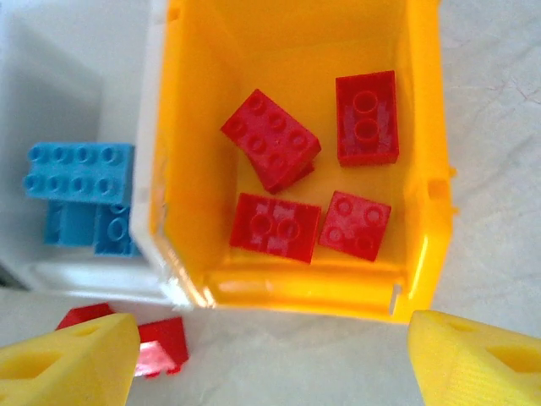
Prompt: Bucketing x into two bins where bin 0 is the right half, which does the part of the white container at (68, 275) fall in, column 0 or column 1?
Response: column 1

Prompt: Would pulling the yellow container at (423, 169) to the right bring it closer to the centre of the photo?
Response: no

